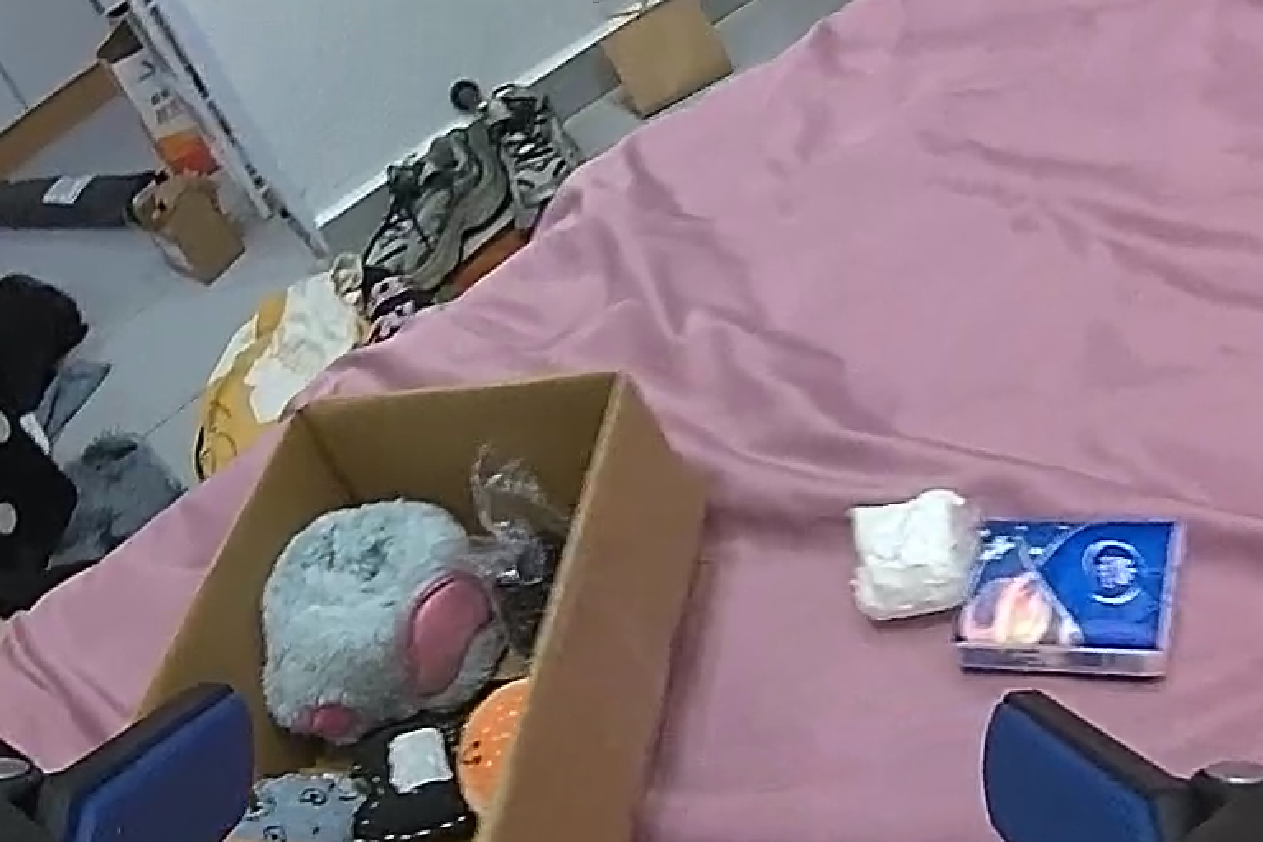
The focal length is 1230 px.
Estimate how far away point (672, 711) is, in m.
0.436
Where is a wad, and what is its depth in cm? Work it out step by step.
Pixel: (904, 556)
Edges: (912, 497), (917, 619)
Apparent size = √((917 − 912)² + (619 − 497)²) = 122 px
Physical size ≈ 4.3 cm
Distance from the camera = focal length × physical size ÷ apparent size = 1230 × 4.3 ÷ 122 = 43.4 cm
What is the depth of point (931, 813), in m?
0.363
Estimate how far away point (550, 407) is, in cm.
45.5
